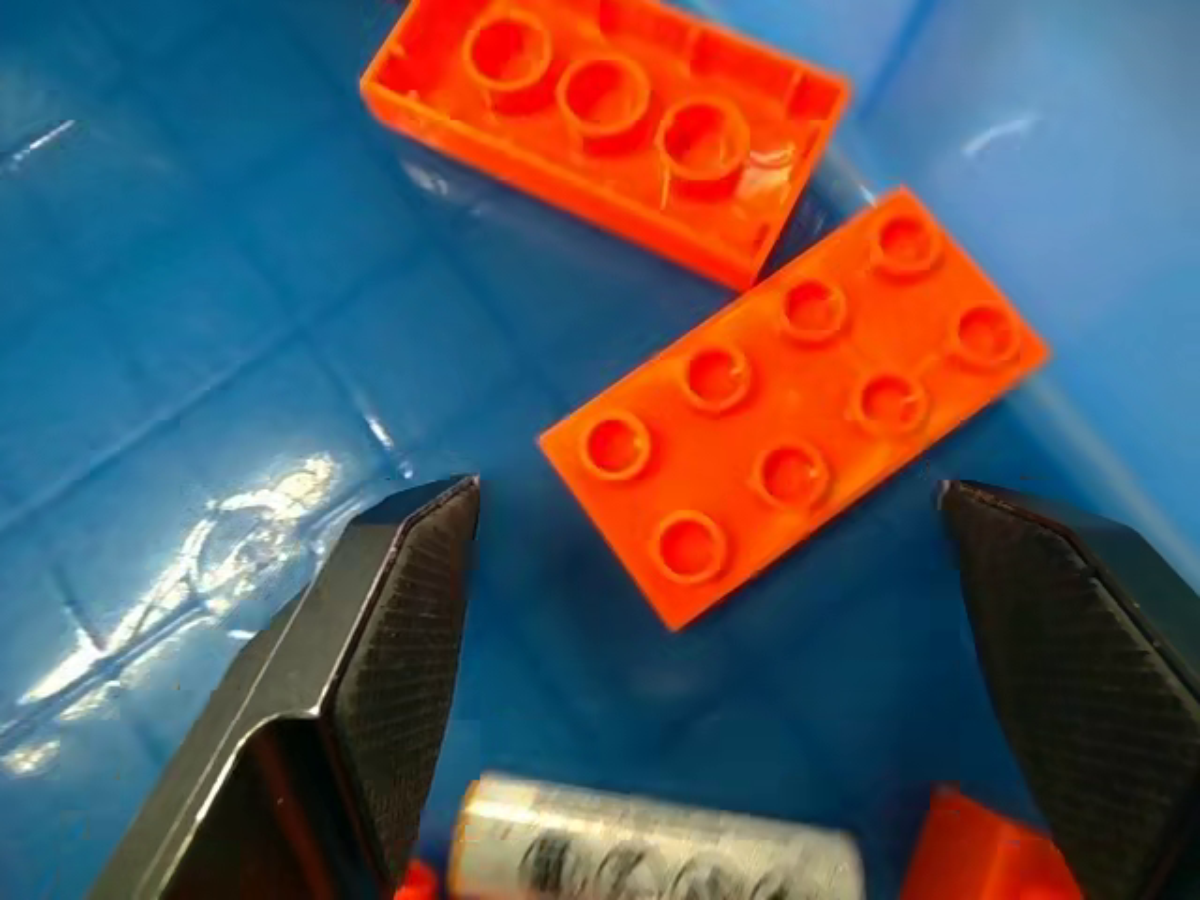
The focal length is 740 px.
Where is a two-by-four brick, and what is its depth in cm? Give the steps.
Position in the image: (795, 404)
Opposite edges: (604, 536), (977, 269)
Size in the image = √((977 − 604)² + (536 − 269)²) = 459 px
Real size ≈ 6.0 cm
Distance from the camera = focal length × real size ÷ size in the image = 740 × 6.0 ÷ 459 = 9.7 cm
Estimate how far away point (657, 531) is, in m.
0.091
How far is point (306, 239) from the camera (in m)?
0.114
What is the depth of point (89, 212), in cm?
11.8
